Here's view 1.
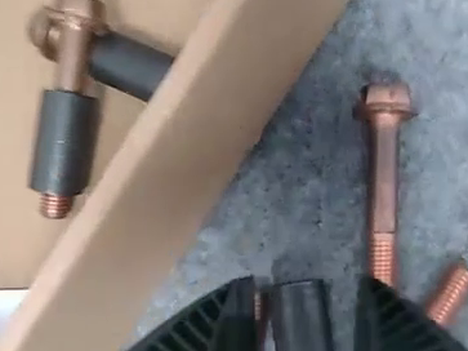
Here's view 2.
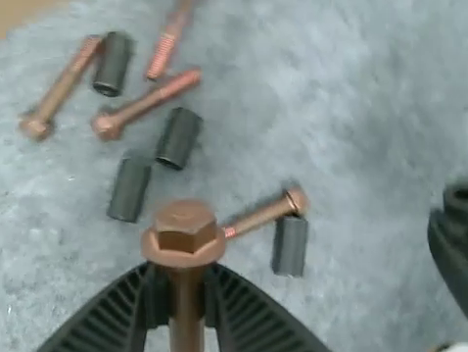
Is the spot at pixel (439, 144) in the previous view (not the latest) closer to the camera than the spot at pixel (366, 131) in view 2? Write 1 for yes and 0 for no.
1
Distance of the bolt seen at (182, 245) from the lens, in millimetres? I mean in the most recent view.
About 107 millimetres
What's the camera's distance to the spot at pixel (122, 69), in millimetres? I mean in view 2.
About 265 millimetres
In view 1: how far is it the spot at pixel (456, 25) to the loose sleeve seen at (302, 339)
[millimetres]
About 112 millimetres
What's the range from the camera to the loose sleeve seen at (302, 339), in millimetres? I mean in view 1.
About 172 millimetres
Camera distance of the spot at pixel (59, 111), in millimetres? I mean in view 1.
About 202 millimetres
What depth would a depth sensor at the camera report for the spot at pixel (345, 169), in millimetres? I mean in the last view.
About 291 millimetres
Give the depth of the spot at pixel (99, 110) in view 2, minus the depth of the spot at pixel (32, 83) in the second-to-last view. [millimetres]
37 millimetres
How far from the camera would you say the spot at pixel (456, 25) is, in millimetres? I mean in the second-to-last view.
About 187 millimetres
